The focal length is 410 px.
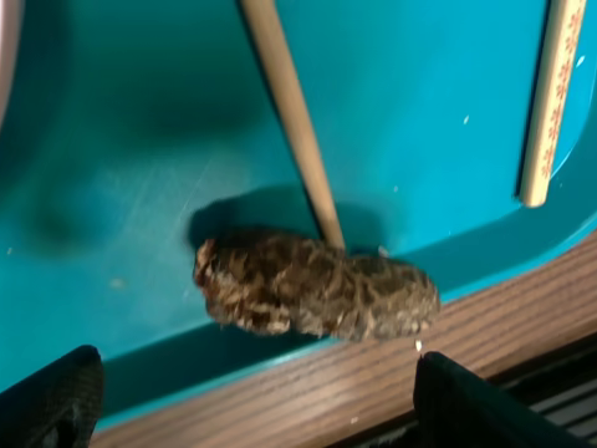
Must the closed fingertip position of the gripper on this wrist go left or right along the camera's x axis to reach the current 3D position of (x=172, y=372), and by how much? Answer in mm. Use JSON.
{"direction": "left", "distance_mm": 31}

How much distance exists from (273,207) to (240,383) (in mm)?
79

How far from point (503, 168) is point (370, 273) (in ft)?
0.20

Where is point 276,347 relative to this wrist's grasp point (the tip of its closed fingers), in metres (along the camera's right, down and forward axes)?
(0.003, 0.006, 0.035)

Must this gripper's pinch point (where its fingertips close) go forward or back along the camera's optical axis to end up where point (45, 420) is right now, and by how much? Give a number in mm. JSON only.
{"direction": "back", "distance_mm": 28}

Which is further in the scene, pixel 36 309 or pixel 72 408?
pixel 36 309

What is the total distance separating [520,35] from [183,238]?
0.363 ft

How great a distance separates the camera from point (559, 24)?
0.12 meters

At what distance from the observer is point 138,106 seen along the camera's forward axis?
0.10 metres

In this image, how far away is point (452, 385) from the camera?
0.267 ft

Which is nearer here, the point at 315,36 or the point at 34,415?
the point at 34,415

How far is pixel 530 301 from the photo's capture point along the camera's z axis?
0.18m

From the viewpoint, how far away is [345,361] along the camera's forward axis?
0.17 m

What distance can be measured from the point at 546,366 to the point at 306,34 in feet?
0.64

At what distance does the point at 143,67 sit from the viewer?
0.09m

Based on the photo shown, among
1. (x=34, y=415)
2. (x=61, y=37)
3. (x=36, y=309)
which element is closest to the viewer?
(x=34, y=415)

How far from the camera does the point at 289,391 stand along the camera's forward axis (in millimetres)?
167

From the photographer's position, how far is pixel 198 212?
0.373 feet

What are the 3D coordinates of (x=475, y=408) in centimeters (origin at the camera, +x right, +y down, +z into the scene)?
(3.1, 3.2, 7.3)

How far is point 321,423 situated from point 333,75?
0.492 ft

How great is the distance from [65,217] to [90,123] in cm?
2.7

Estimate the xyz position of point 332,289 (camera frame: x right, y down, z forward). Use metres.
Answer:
(0.009, 0.017, 0.109)

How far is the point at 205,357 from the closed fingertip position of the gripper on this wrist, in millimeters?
41

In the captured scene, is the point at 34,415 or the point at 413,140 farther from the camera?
the point at 413,140

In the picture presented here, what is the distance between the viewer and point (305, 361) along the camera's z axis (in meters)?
0.16

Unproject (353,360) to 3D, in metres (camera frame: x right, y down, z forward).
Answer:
(0.022, 0.056, 0.170)

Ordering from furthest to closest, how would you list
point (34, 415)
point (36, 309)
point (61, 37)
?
point (36, 309)
point (61, 37)
point (34, 415)
